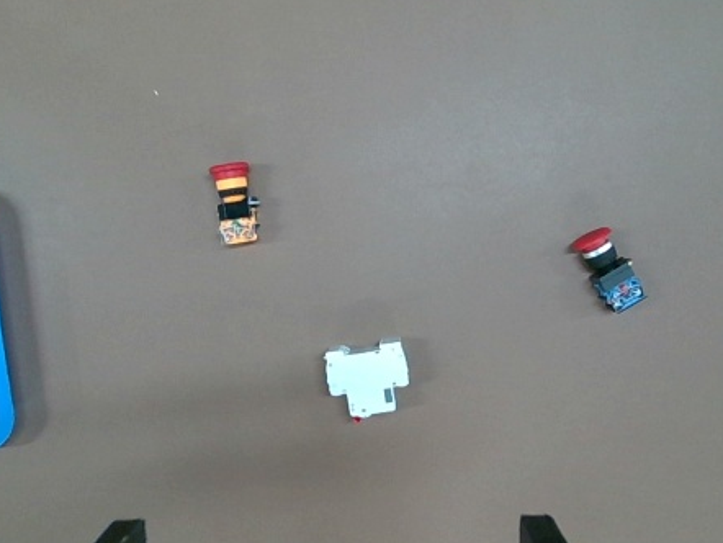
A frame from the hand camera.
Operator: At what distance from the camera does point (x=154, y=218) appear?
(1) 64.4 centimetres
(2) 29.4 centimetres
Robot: 1
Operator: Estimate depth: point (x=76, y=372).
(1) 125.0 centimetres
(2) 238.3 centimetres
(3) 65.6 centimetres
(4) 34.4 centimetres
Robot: 3
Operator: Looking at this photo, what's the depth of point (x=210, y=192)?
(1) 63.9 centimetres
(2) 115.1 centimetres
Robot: 1
